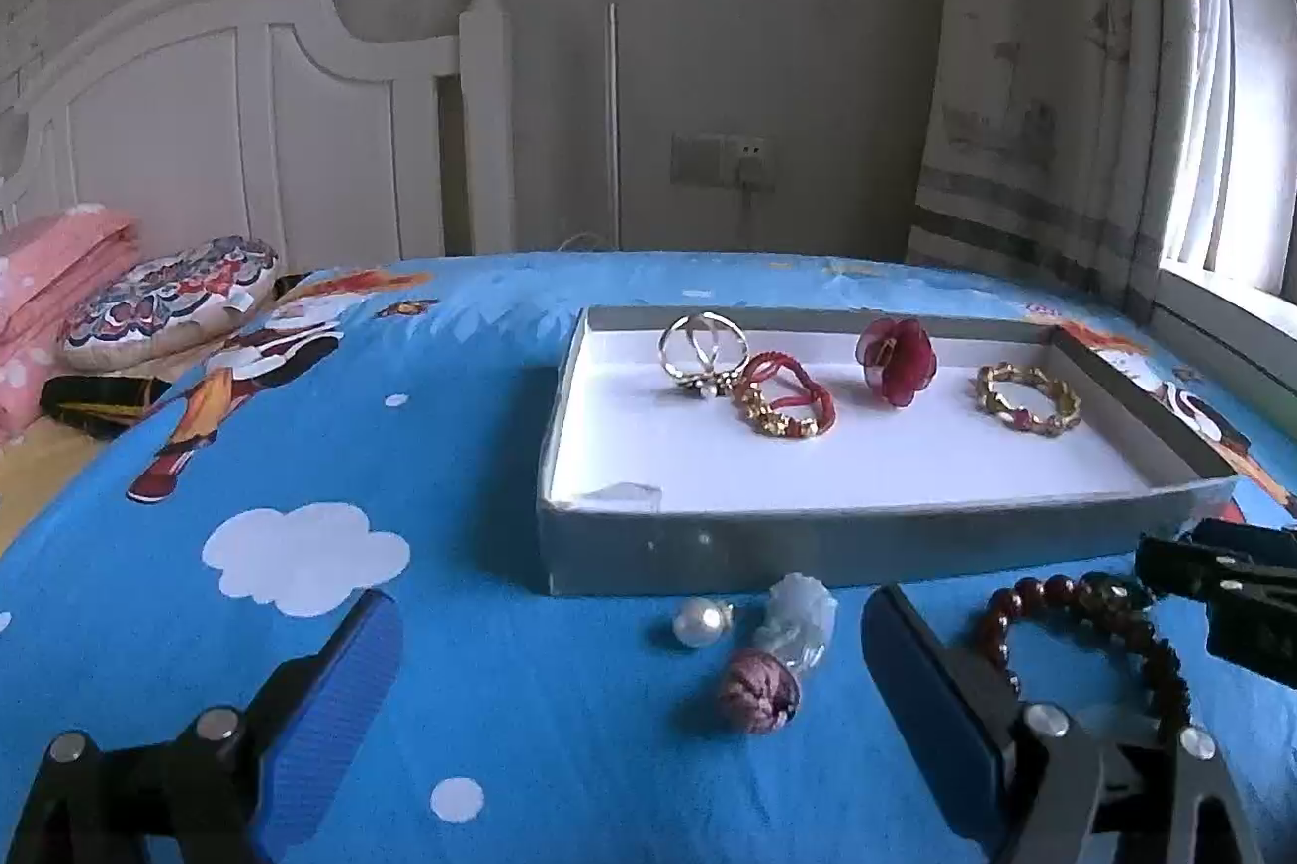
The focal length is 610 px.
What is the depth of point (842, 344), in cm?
31.7
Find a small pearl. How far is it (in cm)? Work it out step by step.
Pixel: (697, 623)
Opposite edges: (670, 623), (733, 623)
Apparent size = 733 - 670 = 63 px
True size ≈ 1.8 cm
Depth = focal length × true size / apparent size = 610 × 1.8 / 63 = 17.4 cm
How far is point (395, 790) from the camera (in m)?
0.120
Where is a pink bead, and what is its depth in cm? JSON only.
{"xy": [759, 692], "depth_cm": 13.3}
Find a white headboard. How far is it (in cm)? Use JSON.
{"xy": [240, 109], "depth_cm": 82.3}
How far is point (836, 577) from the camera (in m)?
0.177
